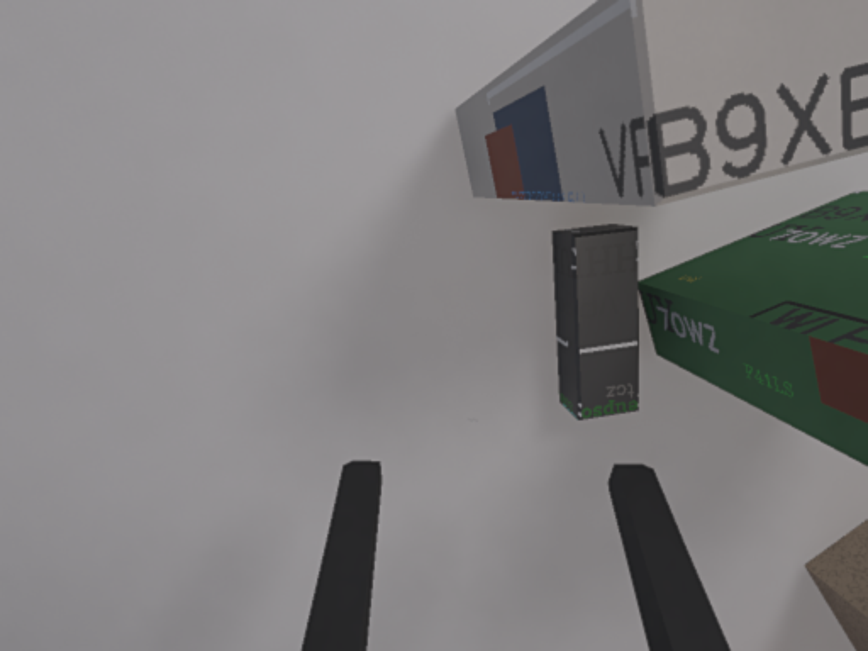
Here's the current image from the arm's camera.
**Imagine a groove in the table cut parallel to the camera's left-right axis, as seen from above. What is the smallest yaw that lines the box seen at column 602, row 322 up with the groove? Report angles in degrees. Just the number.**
84

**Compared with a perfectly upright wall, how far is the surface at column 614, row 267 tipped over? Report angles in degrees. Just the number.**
90

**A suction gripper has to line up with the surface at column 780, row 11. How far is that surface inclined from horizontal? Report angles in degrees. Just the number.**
0

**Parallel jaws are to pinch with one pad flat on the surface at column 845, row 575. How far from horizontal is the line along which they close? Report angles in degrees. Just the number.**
0

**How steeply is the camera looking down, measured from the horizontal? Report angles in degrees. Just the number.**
74

